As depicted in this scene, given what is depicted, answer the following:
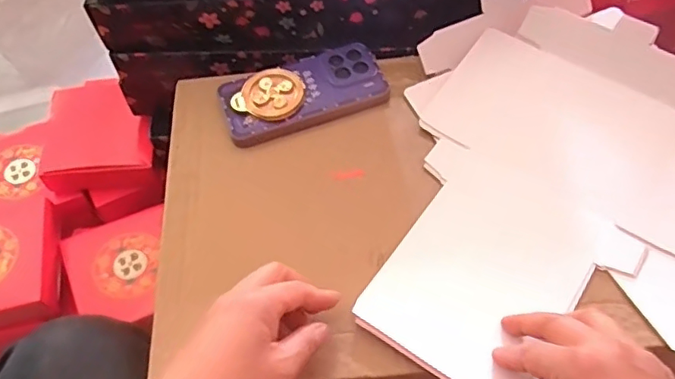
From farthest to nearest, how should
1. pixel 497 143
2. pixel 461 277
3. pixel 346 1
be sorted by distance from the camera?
pixel 346 1, pixel 497 143, pixel 461 277

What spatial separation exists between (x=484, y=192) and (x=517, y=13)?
0.618 ft

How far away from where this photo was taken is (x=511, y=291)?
1.351 ft

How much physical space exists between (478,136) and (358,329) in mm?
200

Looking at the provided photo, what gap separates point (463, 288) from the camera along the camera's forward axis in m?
0.419

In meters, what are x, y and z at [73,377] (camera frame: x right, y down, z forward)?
(-0.180, 0.128, 0.371)

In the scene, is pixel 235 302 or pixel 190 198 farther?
pixel 190 198

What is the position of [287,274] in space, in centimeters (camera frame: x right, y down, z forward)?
(-3.5, 5.8, 37.3)

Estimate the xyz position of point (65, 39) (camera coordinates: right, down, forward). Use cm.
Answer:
(-66.2, -36.5, 132.6)

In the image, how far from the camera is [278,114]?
0.489 meters

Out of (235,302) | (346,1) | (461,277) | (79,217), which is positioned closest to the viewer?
(235,302)

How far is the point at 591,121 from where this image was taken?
0.469 meters

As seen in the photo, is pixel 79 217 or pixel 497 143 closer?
pixel 497 143

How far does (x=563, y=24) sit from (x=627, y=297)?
252mm

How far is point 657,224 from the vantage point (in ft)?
1.389

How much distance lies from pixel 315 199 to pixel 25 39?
1.192 meters

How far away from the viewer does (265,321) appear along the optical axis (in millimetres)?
317

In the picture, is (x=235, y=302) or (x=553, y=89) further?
(x=553, y=89)

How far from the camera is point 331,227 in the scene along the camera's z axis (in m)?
0.454

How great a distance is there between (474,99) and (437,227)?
0.132 metres

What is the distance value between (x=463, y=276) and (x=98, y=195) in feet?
1.513

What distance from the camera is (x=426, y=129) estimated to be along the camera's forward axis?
485 mm

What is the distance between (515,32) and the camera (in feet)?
1.682
